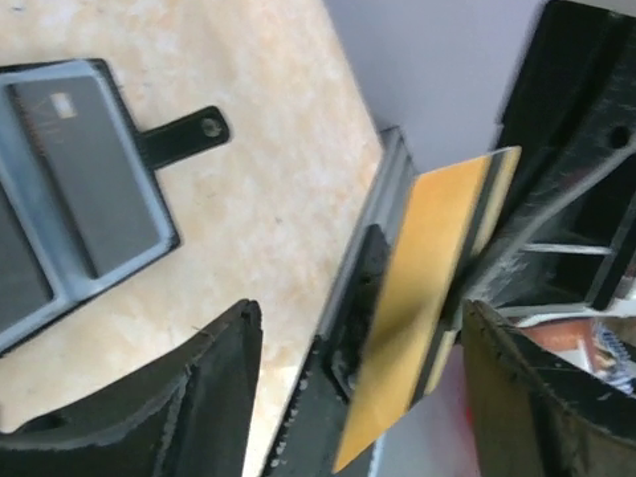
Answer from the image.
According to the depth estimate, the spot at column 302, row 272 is 446 millimeters from the camera.
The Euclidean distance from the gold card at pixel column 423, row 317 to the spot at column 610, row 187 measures 98 millimeters.
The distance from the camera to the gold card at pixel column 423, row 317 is 145 millimeters.
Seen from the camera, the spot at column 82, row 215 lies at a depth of 252 millimeters.
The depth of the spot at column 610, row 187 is 194 millimeters.
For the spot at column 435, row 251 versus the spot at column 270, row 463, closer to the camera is the spot at column 435, row 251.
